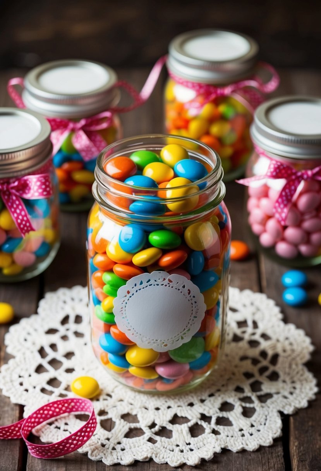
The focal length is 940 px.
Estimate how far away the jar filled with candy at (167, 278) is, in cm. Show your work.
Endpoints: (159, 134), (159, 392)
Actual span ≈ 13.3 cm
Span in the image = 392 - 134 = 258 px
Depth = focal length × actual span / span in the image = 940 × 13.3 / 258 = 48.5 cm
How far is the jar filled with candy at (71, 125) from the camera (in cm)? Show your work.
Endpoints: (66, 59), (65, 210)
Actual span ≈ 10.6 cm
Span in the image = √((66 - 65)² + (210 - 59)²) = 151 px
Depth = focal length × actual span / span in the image = 940 × 10.6 / 151 = 66.0 cm
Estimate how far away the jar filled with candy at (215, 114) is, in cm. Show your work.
Endpoints: (226, 30), (226, 181)
Actual span ≈ 10.9 cm
Span in the image = 181 - 30 = 151 px
Depth = focal length × actual span / span in the image = 940 × 10.9 / 151 = 67.9 cm
